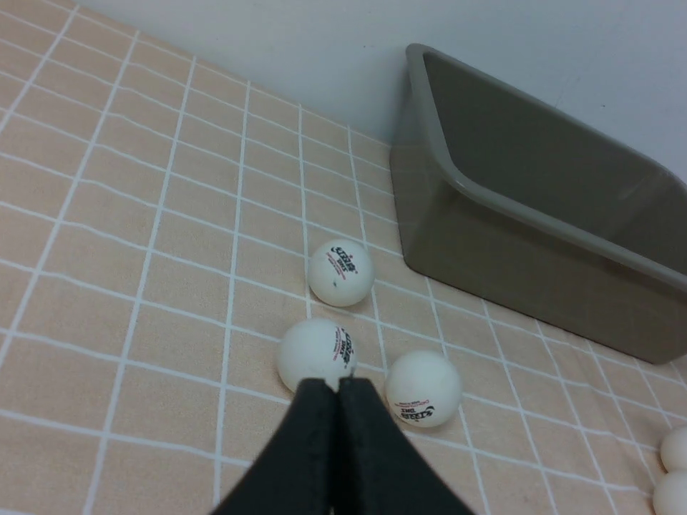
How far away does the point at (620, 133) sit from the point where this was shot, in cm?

62.1 centimeters from the camera.

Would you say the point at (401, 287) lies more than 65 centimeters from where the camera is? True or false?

False.

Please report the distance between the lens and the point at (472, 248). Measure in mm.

Depth: 432 millimeters.

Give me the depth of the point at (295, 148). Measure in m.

Around 0.511 meters.

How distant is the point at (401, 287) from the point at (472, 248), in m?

roughly 0.054 meters

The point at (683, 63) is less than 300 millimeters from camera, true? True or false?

False.

